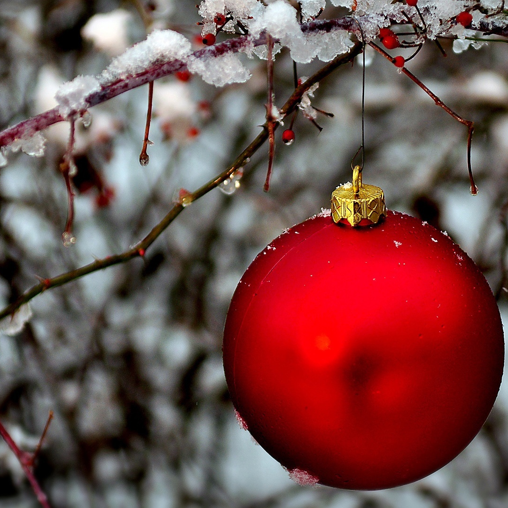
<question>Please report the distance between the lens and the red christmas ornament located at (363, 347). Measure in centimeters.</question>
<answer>Looking through the camera, the red christmas ornament located at (363, 347) is about 17.9 cm away.</answer>
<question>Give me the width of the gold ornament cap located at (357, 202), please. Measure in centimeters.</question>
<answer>The true width of the gold ornament cap located at (357, 202) is 1.5 cm.</answer>
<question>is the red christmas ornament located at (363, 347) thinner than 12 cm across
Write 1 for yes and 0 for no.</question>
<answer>1</answer>
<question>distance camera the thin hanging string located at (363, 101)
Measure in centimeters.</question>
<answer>The thin hanging string located at (363, 101) sits 18.3 cm from the camera.</answer>
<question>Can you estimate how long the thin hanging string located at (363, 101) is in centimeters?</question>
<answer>In real life, the thin hanging string located at (363, 101) is about 3.4 cm long.</answer>
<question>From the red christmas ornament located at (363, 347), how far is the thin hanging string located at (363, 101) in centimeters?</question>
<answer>The actual distance between the red christmas ornament located at (363, 347) and the thin hanging string located at (363, 101) is close to 6.3 cm.</answer>
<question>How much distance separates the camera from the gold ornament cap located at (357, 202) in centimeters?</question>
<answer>The distance between the lens and the gold ornament cap located at (357, 202) is 19.3 cm.</answer>
